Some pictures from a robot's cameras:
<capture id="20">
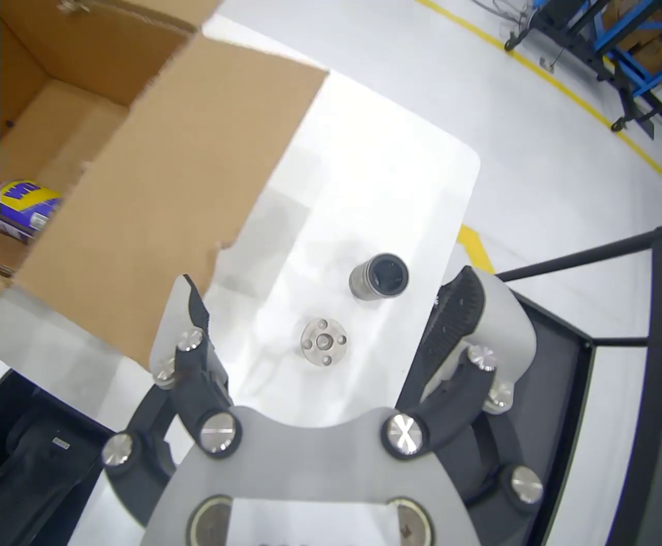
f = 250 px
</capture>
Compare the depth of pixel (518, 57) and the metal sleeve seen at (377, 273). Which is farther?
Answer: Pixel (518, 57).
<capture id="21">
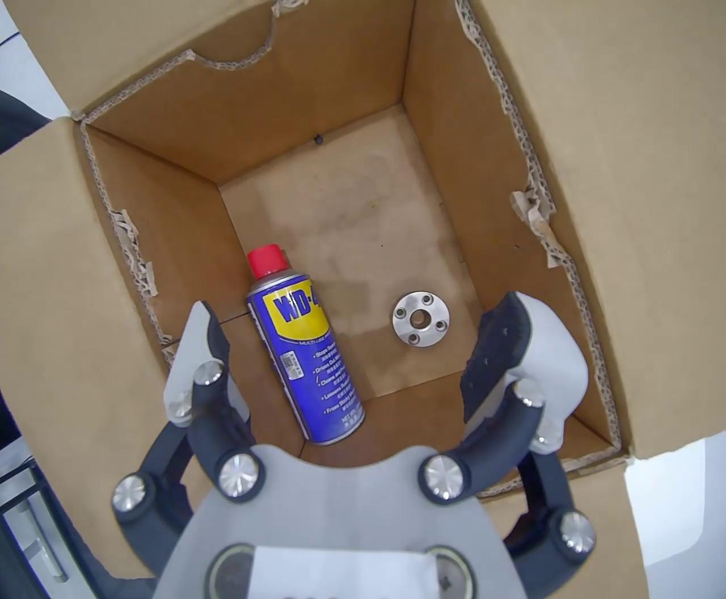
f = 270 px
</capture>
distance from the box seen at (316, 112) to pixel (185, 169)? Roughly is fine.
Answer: 13 centimetres.
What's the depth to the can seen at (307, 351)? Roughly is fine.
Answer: 24 centimetres.
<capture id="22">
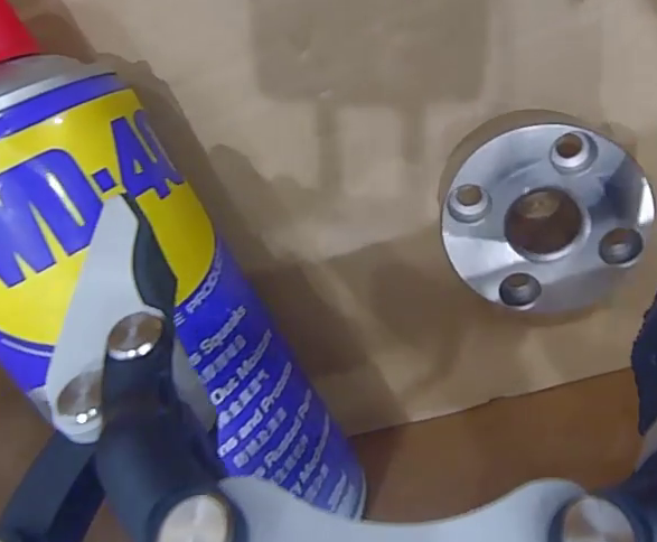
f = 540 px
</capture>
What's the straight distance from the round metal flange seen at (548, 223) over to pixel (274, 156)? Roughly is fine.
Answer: 9 centimetres.
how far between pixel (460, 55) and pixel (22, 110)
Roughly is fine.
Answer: 11 centimetres.
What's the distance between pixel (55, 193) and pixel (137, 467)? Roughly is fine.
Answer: 8 centimetres.
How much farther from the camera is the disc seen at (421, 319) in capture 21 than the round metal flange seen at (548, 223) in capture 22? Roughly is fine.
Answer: 14 centimetres.
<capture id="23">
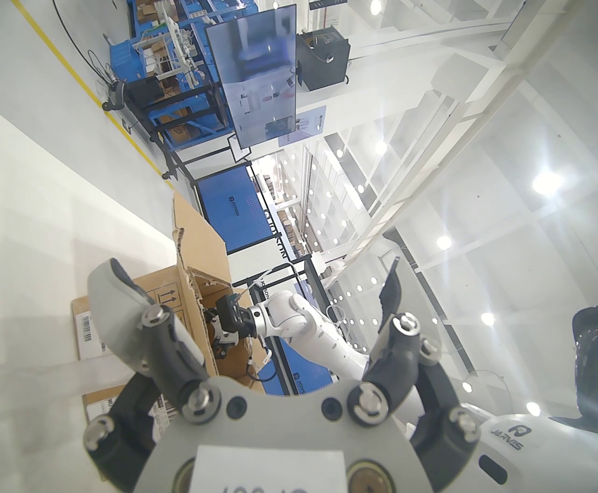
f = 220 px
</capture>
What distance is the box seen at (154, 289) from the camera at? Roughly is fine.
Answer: 30 centimetres.
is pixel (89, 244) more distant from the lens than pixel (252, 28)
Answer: No.
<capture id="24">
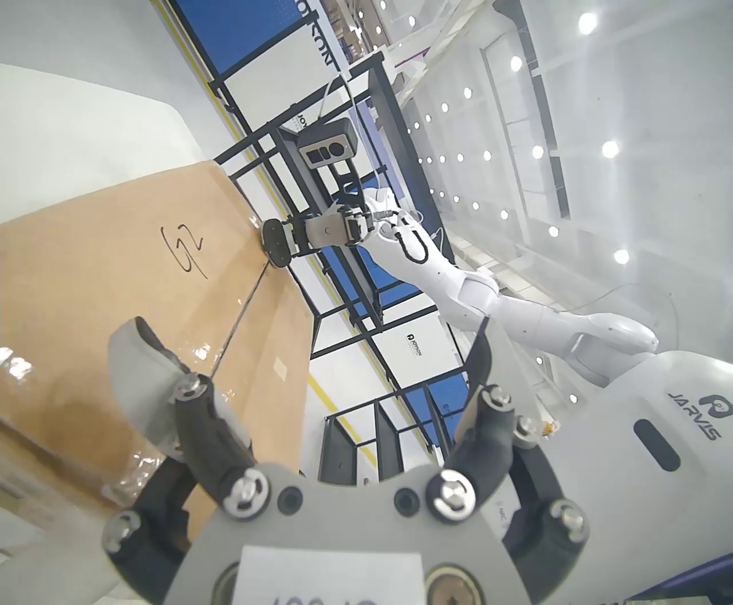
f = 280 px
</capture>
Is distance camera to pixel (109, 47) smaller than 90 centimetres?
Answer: No.
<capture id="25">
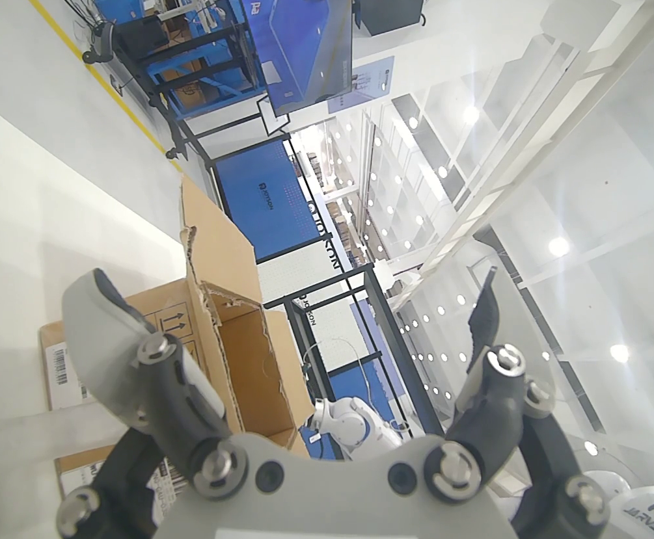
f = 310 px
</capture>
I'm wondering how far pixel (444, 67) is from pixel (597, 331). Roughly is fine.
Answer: 448 centimetres.
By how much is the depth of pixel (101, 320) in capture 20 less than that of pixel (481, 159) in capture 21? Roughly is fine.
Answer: 4 centimetres.
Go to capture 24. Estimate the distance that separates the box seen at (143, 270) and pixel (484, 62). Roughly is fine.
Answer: 586 centimetres.
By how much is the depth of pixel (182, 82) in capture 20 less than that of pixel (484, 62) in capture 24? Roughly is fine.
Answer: 385 centimetres.
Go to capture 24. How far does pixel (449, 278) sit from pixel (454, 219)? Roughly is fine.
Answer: 606 centimetres.
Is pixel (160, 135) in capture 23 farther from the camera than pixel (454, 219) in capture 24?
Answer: No.
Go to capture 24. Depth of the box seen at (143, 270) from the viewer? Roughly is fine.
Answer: 16 centimetres.
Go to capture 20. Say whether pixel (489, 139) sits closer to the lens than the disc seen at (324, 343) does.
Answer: No.
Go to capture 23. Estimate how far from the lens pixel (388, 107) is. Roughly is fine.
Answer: 382 centimetres.
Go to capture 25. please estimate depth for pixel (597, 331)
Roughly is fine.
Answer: 452 centimetres.
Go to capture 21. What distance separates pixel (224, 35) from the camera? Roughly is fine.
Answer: 14 centimetres.
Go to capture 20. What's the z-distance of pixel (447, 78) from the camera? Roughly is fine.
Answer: 138 centimetres.
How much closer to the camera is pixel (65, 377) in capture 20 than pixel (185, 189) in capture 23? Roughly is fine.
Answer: 318 centimetres.
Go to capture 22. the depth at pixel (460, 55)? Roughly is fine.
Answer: 14 centimetres.
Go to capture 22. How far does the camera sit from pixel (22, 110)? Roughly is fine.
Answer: 13 centimetres.
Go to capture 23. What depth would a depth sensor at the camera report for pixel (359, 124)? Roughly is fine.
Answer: 392 centimetres.
